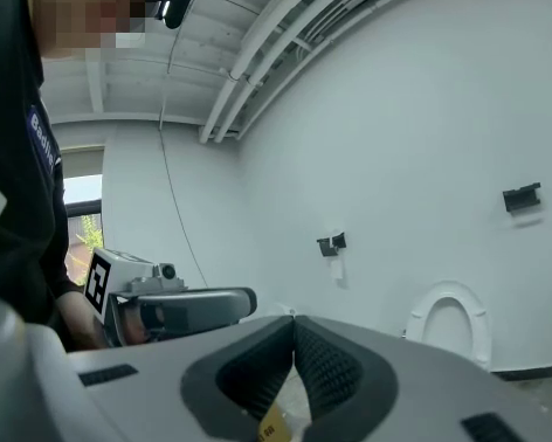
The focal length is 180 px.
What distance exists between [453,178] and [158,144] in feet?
8.018

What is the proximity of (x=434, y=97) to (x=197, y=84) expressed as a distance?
2009 millimetres

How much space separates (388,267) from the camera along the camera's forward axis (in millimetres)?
894

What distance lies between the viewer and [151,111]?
1.514 m

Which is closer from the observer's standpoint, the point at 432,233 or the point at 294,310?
the point at 432,233

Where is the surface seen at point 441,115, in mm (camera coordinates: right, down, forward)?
(817, -551, 597)

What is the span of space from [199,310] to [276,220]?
1529mm

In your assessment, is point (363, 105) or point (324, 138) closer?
point (363, 105)

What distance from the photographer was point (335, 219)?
1.170 m

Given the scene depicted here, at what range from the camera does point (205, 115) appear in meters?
1.835

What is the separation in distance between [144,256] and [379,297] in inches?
72.73

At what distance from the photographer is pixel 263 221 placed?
1.818m

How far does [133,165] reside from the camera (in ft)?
4.868

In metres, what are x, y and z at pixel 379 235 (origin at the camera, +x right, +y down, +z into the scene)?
(0.605, 0.083, 0.932)

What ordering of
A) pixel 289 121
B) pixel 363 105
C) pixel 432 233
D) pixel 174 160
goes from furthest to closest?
pixel 174 160 → pixel 289 121 → pixel 363 105 → pixel 432 233

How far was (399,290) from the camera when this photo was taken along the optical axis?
0.842 m

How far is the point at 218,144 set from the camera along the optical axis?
2.035 metres

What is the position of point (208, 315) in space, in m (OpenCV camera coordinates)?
(-0.054, 0.073, 0.126)

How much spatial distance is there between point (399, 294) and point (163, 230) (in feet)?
6.247

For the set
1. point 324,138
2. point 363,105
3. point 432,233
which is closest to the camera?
point 432,233

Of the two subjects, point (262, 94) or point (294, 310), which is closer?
point (294, 310)

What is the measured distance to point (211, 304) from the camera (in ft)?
0.418

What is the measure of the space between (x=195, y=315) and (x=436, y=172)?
1066 millimetres
